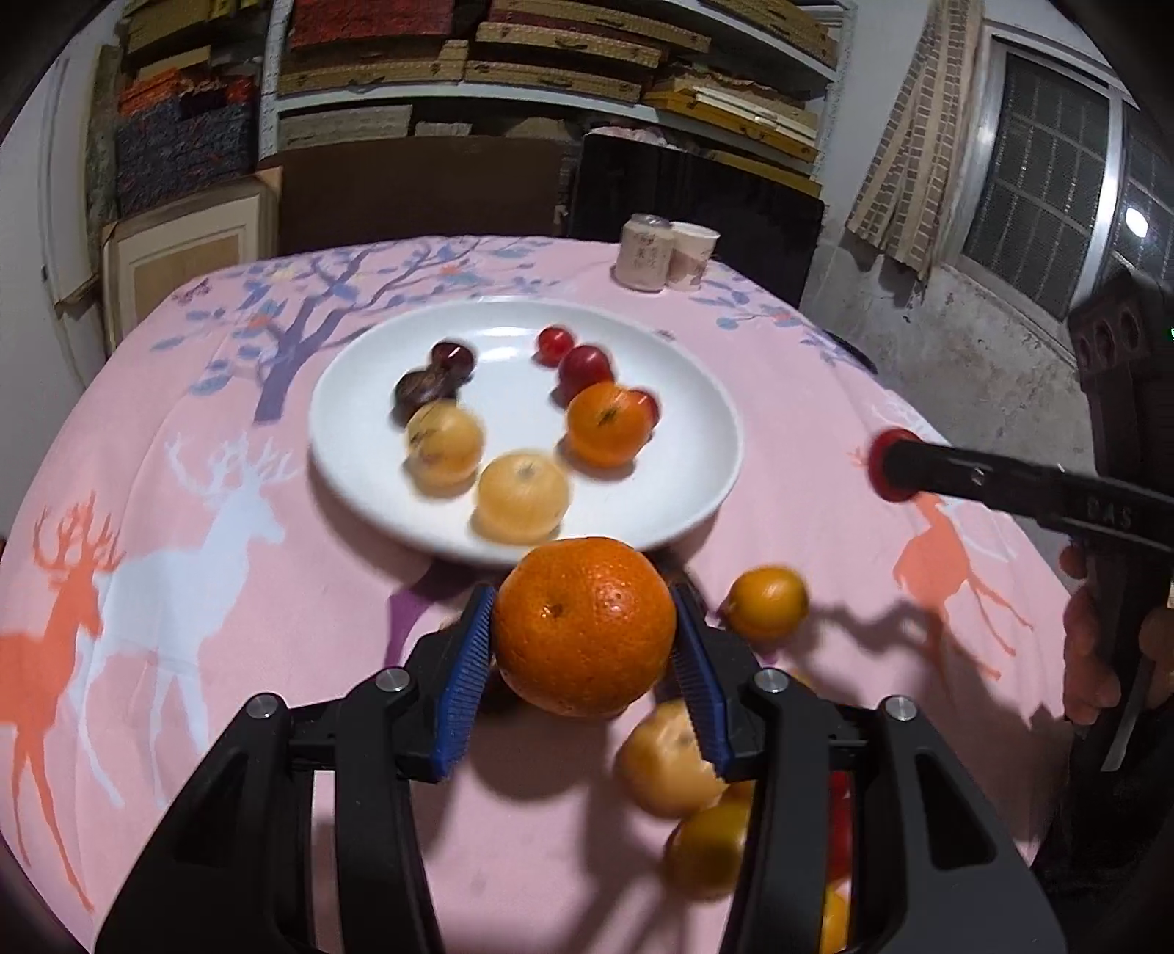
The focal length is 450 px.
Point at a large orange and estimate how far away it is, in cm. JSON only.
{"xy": [585, 617], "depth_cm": 9.6}
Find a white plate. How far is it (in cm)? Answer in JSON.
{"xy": [687, 468], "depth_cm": 26.2}
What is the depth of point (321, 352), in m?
0.310
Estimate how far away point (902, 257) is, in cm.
105.2
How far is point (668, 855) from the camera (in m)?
0.122
